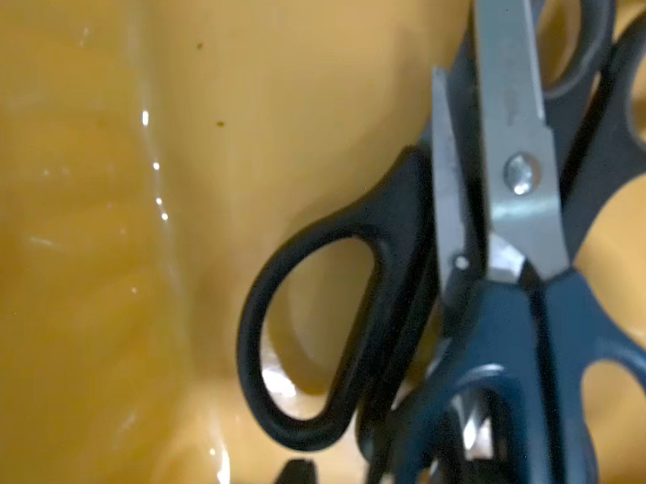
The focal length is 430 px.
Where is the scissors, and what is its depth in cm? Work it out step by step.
Location: (389, 218)
Edge pixels: (281, 444), (404, 148)
Size in the image = √((404 − 281)² + (444 − 148)²) = 321 px
Real size ≈ 7.3 cm
Distance = focal length × real size / size in the image = 430 × 7.3 / 321 = 9.8 cm
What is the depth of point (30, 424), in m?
0.076
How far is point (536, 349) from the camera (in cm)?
8.4
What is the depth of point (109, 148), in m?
0.099
